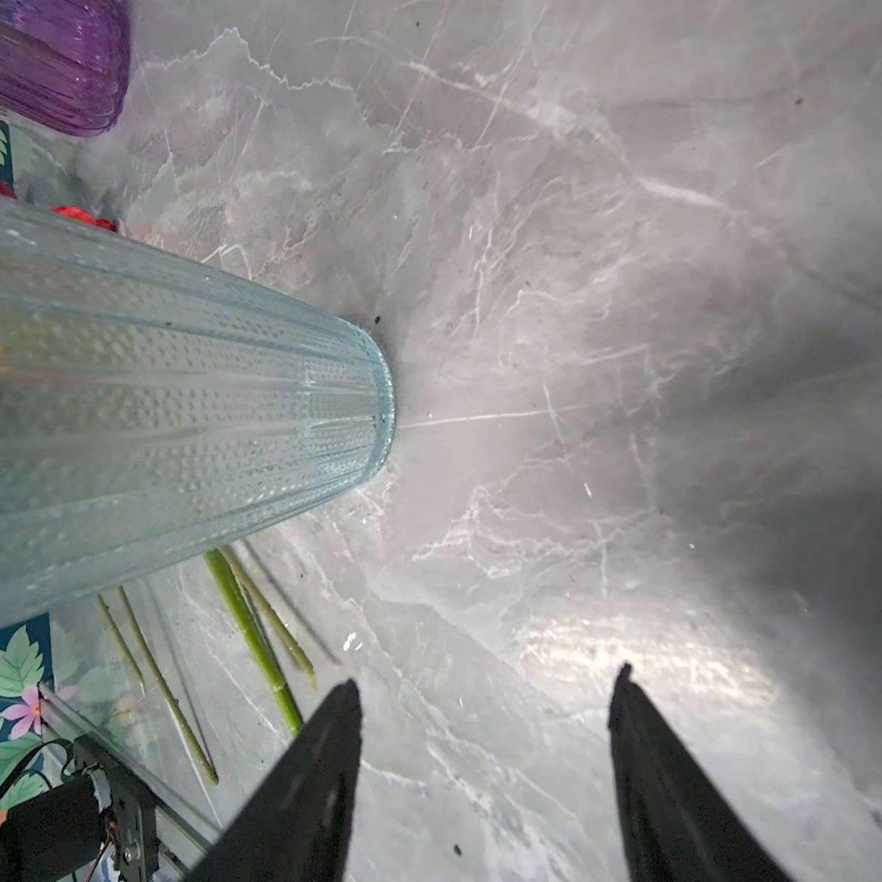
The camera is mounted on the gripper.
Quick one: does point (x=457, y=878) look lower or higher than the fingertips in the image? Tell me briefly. In the image, point (x=457, y=878) appears lower than the fingertips.
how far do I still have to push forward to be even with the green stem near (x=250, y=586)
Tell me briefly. I'd say 14.1 cm.
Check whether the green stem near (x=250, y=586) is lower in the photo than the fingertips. No.
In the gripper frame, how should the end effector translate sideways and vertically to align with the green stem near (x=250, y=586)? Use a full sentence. It's 12.1 cm left and 10.4 cm down in the gripper's frame.
